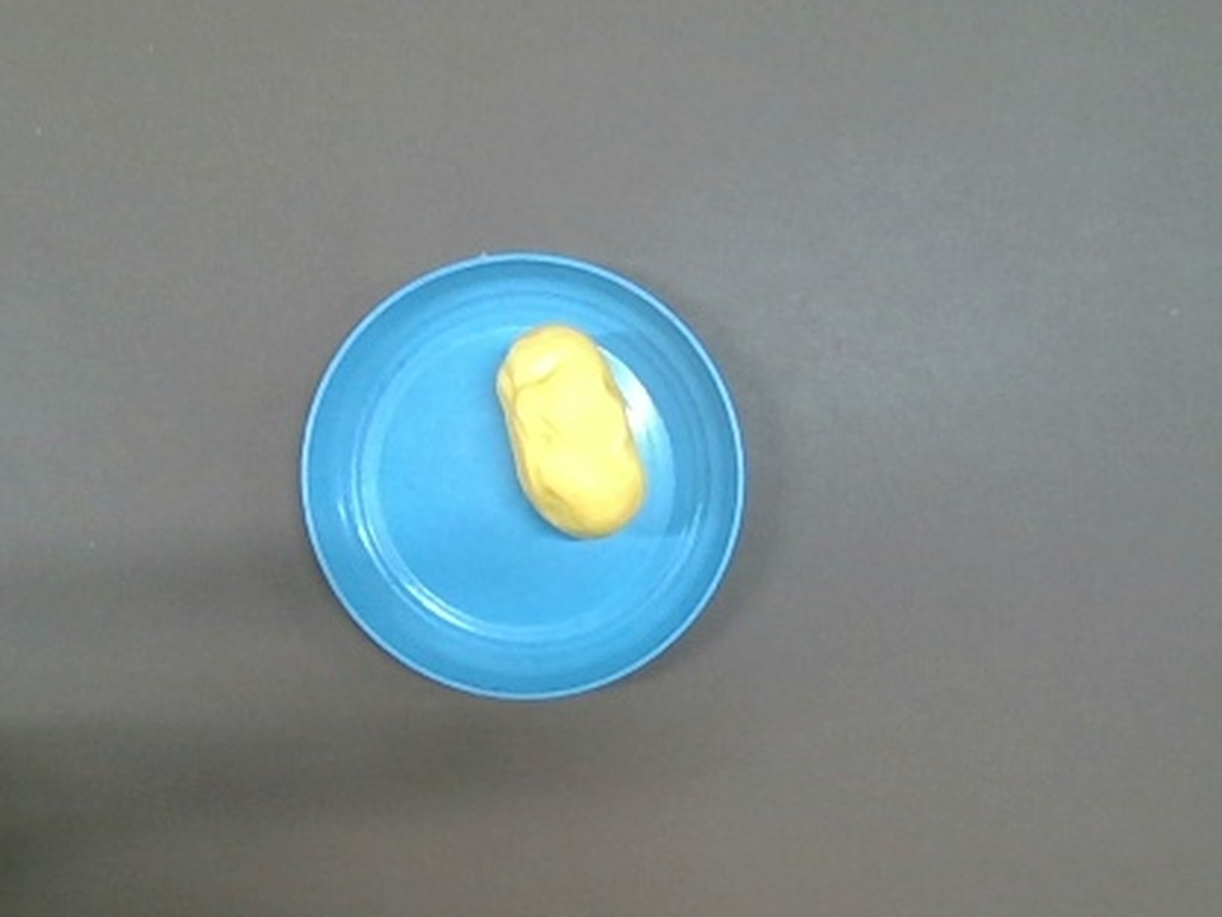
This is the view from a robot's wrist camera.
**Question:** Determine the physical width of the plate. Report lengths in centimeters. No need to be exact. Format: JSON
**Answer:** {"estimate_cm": 20}

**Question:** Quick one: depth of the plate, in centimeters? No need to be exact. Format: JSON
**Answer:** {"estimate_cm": 53}

